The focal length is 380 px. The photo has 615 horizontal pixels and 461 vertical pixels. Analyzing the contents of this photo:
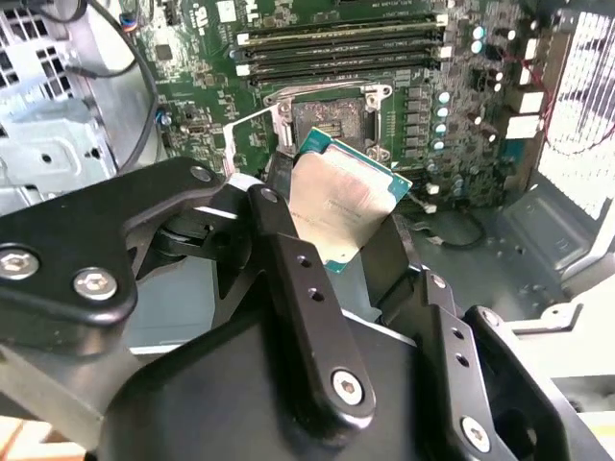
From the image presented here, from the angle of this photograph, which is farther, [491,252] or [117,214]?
[491,252]

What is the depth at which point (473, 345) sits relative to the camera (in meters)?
0.092

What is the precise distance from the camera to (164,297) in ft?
1.000

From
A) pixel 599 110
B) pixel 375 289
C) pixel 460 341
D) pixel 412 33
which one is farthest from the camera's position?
pixel 599 110

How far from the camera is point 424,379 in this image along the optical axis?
0.082 metres

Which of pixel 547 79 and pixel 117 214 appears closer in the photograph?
pixel 117 214

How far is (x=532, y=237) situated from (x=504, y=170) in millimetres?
81

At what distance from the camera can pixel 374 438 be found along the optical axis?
0.064 m

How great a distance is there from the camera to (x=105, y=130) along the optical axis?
0.335 meters

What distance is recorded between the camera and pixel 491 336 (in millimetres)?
105

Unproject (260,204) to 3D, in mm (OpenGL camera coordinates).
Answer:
(-12, 7, -103)

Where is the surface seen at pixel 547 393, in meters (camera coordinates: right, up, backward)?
(0.057, -0.039, -0.089)

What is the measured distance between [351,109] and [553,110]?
149mm

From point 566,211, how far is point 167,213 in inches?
10.90

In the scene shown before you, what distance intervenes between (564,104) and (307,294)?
1.191ft

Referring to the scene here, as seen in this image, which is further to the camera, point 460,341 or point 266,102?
point 266,102

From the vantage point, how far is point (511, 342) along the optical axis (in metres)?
0.105

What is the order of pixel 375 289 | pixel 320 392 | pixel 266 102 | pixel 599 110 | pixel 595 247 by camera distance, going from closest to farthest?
pixel 320 392, pixel 375 289, pixel 595 247, pixel 266 102, pixel 599 110

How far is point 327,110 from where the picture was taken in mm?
309

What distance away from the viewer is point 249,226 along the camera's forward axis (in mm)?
104

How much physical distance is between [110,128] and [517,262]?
13.97 inches

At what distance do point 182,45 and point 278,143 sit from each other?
0.341 ft

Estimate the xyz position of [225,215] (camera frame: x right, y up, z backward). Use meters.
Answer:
(-0.021, 0.003, -0.102)
